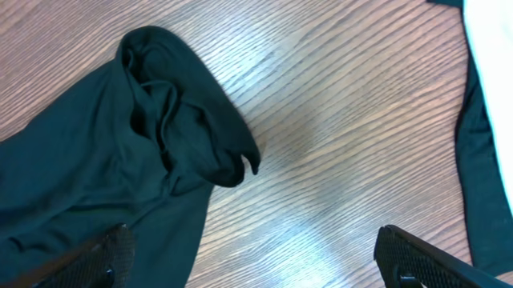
1. How much more forward travel do the fingers need to be level with the black fabric at [120, 158], in cm? Use a full sentence.
Measured along the approach axis, the fingertips are short of the black fabric at [120, 158] by 17.6 cm.
2. How far apart sideways are the gripper tips and the black fabric at [120, 158], and in what direction, in cm? Use a full sentence.
Seen from the wrist camera, the black fabric at [120, 158] is offset from the fingertips by 14.6 cm left.
